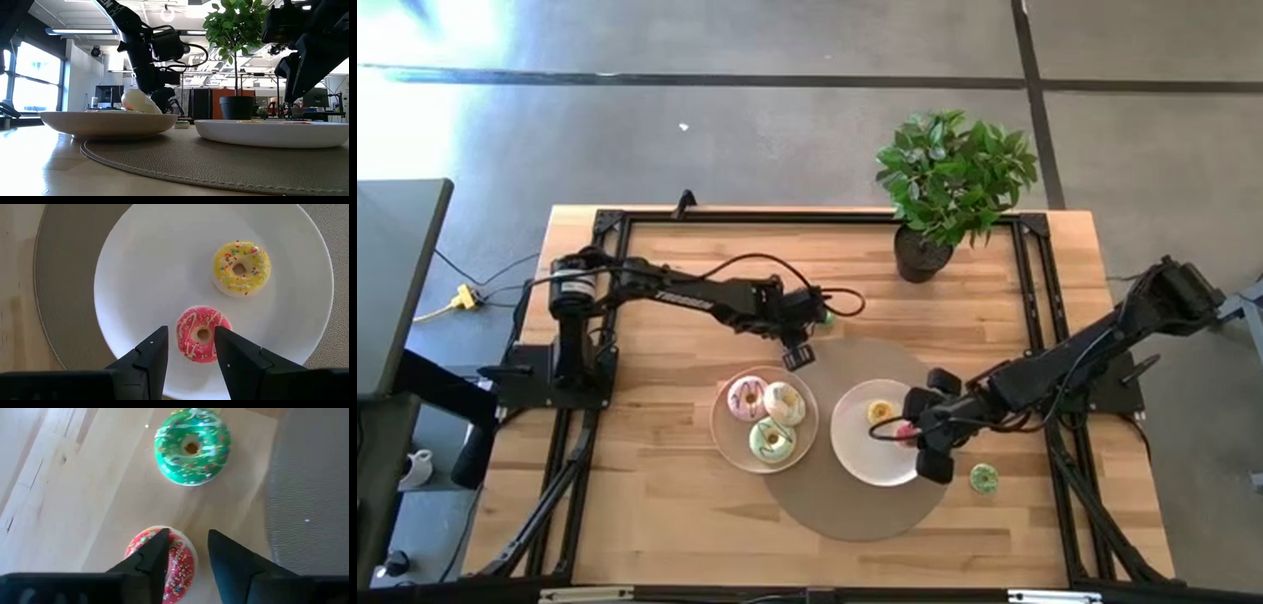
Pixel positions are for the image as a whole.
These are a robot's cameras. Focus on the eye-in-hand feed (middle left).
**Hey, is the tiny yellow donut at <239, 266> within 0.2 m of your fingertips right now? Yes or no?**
Yes.

